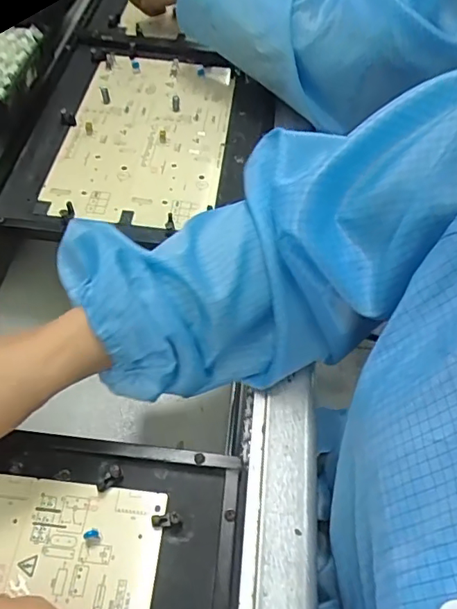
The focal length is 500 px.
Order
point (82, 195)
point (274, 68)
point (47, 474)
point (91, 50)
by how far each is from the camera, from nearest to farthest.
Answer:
point (47, 474), point (82, 195), point (274, 68), point (91, 50)

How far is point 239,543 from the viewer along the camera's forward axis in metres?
0.33

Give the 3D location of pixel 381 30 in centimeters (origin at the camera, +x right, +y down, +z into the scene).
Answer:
(14.5, -25.9, 47.6)

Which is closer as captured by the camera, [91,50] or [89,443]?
[89,443]

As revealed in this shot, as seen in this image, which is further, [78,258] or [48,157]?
[48,157]

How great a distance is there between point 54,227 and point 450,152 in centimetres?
34.1

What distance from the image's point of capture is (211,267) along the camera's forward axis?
1.050 feet

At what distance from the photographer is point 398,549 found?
21.8 cm

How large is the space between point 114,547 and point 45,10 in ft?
2.05

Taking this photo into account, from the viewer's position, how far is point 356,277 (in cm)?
32.4

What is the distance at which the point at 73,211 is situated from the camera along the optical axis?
18.91 inches

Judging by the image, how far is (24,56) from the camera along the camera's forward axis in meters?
0.53

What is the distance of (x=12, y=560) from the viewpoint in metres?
0.31

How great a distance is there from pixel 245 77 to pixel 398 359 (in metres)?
0.47

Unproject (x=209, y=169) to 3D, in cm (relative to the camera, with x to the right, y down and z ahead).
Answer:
(-2.1, -14.4, 53.8)

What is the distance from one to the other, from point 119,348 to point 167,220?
21.6 centimetres

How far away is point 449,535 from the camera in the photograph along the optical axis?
199mm

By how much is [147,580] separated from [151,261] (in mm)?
199

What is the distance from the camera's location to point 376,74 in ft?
1.63

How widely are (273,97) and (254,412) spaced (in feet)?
1.23

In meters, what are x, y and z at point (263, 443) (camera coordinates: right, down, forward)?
(0.026, 0.101, 0.367)

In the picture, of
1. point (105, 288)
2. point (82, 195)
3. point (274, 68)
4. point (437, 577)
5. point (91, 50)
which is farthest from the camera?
point (91, 50)

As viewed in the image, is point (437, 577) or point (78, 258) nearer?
point (437, 577)
